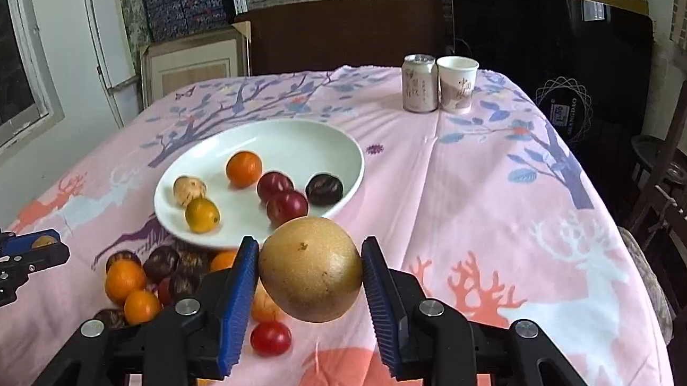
Q: To pick up the orange fruit at (245, 166), how wide is it across?
Options: 0.046 m | 0.079 m
A: 0.046 m
Q: Find the distance between the can and the camera.
Options: 0.313 m | 0.808 m | 1.298 m | 0.503 m
A: 0.503 m
Q: Which is farther out, the orange fruit at (245, 166) or the white plate?
Options: the white plate | the orange fruit
A: the white plate
